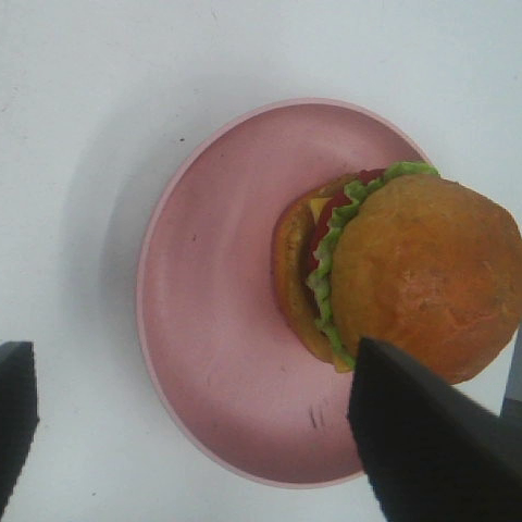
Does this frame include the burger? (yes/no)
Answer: Yes
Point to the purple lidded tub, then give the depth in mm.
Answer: Purple lidded tub not visible
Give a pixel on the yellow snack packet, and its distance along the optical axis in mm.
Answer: No yellow snack packet visible
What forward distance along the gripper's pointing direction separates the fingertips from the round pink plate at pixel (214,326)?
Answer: 156 mm
